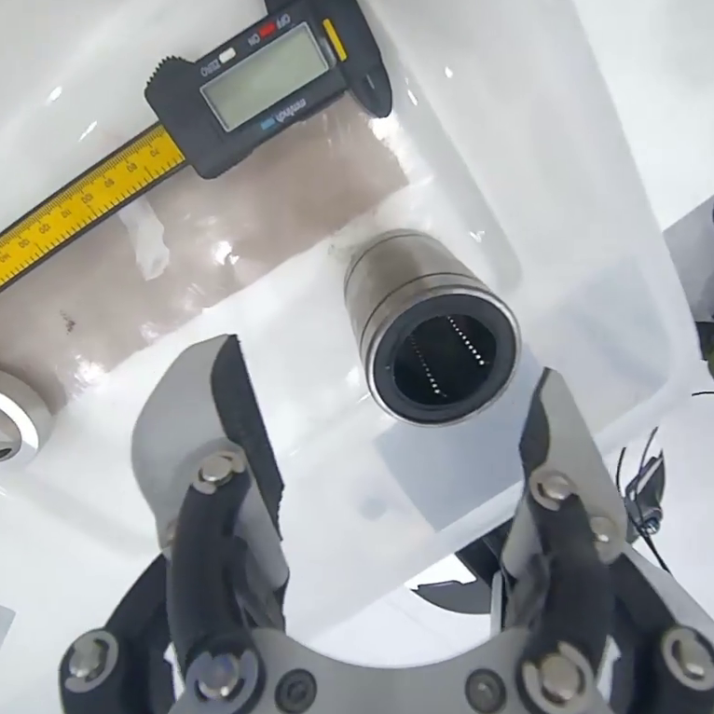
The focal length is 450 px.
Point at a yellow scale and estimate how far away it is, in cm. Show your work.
Position in the image: (122, 189)
Edges: (47, 200), (73, 237)
Size in the image = √((73 − 47)² + (237 − 200)²) = 45 px
True size ≈ 1.5 cm
Distance from the camera = focal length × true size ÷ size in the image = 450 × 1.5 ÷ 45 = 15.0 cm
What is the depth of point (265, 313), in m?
0.196
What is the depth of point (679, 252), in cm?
104.1
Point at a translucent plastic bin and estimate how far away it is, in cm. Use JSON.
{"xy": [588, 189], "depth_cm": 19.7}
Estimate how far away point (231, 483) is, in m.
0.090
